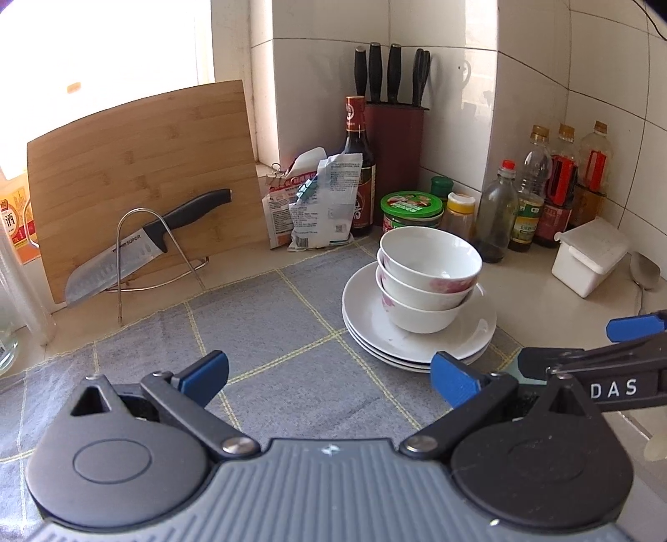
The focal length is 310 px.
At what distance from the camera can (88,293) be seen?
34.7cm

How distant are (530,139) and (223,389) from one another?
60.0 centimetres

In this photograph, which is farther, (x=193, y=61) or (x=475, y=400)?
(x=193, y=61)

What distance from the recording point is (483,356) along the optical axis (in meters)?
0.328

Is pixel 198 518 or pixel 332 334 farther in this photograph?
pixel 332 334

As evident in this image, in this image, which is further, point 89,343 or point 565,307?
point 565,307

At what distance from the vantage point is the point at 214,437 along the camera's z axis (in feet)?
0.198

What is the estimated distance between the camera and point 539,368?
13.7cm

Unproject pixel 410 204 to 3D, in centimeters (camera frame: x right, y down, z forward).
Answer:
(13.0, -12.1, 47.9)

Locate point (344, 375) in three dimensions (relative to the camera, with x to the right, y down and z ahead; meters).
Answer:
(0.016, 0.101, 0.320)

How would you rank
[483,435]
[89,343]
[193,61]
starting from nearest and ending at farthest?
[483,435]
[89,343]
[193,61]

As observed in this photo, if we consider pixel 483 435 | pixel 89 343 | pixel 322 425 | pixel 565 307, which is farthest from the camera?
pixel 565 307

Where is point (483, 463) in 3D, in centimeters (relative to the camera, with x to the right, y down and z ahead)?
(2.9, 3.4, 4.6)

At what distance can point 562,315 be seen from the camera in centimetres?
37.4

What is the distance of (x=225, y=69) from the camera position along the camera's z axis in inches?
17.96

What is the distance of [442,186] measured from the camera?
19.32 inches

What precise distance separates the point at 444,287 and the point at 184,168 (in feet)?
1.184

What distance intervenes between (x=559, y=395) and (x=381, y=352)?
9.03 inches

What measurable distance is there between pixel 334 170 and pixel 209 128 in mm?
202

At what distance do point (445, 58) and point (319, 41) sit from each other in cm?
22.3

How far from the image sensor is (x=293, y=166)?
509 millimetres

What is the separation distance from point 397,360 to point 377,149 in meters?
0.363

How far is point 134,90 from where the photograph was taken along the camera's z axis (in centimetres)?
43.3
